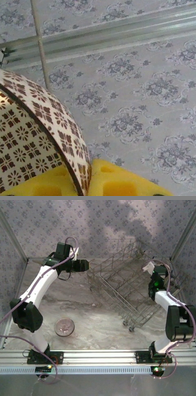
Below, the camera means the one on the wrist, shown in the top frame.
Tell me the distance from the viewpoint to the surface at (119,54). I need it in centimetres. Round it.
41 cm, roughly.

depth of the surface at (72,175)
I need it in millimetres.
It's roughly 64 mm from the lens.

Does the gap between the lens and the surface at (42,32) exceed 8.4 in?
yes

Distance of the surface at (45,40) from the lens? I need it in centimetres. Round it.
Depth: 43 cm.

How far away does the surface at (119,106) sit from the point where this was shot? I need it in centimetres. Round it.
It's roughly 36 cm from the lens.

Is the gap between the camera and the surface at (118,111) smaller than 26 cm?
no

